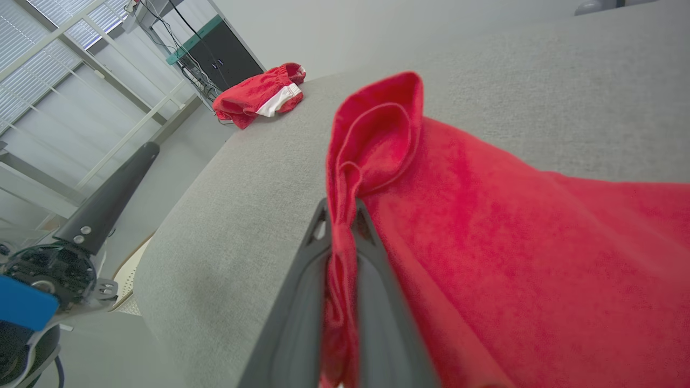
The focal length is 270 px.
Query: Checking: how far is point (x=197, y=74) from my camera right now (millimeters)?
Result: 1775 millimeters
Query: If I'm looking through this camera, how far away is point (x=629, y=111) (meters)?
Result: 0.16 meters
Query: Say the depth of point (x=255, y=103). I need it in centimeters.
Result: 44 centimeters
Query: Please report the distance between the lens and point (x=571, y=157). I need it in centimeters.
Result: 16 centimeters
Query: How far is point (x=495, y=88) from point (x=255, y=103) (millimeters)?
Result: 358 millimeters
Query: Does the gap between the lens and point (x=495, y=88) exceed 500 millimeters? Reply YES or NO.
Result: NO
